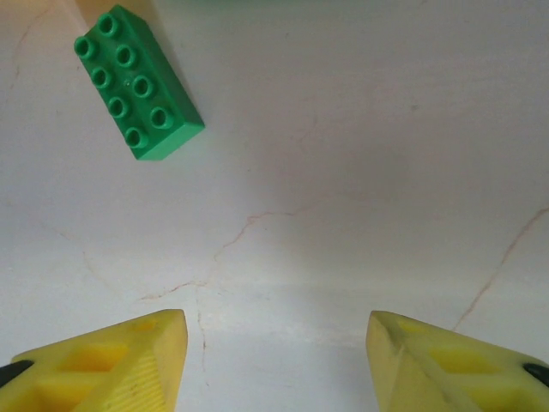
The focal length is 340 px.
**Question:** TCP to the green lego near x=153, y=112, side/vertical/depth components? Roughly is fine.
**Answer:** 5 centimetres to the left, 4 centimetres up and 8 centimetres forward to get there.

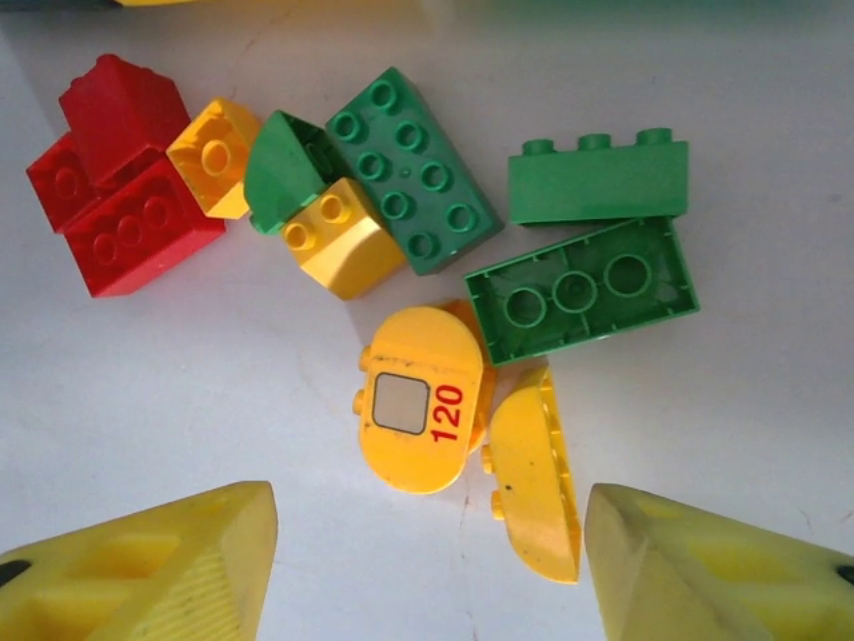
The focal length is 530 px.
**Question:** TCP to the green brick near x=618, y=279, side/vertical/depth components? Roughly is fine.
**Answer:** 6 centimetres to the right, 1 centimetre up and 8 centimetres forward to get there.

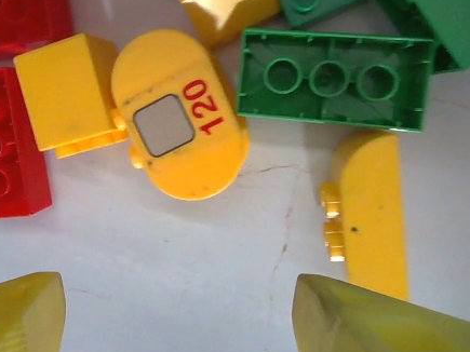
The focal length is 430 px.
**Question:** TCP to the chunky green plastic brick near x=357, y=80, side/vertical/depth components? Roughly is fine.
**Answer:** 6 centimetres to the right, 3 centimetres up and 7 centimetres forward to get there.

